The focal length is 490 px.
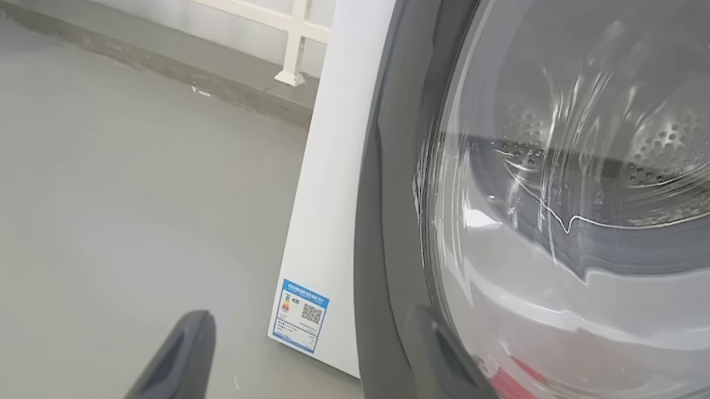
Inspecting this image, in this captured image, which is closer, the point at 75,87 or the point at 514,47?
the point at 514,47

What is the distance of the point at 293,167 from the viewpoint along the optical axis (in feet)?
3.743

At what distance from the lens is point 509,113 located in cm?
47.4

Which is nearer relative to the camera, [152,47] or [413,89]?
[413,89]

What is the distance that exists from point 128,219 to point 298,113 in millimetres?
581

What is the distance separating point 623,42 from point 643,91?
0.049m

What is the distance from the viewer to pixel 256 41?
1.426m

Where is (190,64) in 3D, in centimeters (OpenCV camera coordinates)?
(-44.5, -36.4, 130.4)

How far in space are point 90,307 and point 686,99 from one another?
0.743m

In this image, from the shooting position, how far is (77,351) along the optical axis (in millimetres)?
594

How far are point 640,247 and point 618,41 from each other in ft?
0.637

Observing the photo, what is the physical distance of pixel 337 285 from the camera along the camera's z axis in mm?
588

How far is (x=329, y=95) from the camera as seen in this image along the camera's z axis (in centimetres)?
49.4

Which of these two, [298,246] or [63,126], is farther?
[63,126]

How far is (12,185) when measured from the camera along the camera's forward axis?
33.17 inches

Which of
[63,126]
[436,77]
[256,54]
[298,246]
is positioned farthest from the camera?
[256,54]

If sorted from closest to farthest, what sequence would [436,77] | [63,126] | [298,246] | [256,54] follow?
1. [436,77]
2. [298,246]
3. [63,126]
4. [256,54]

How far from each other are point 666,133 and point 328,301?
391 millimetres

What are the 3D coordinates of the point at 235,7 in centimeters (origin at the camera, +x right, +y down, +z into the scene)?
(-32.5, -52.0, 133.5)

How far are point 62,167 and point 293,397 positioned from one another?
681mm

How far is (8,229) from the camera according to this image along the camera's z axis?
0.744 metres

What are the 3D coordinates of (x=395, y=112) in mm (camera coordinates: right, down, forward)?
(36, -75, 441)

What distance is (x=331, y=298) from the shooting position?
1.965 feet
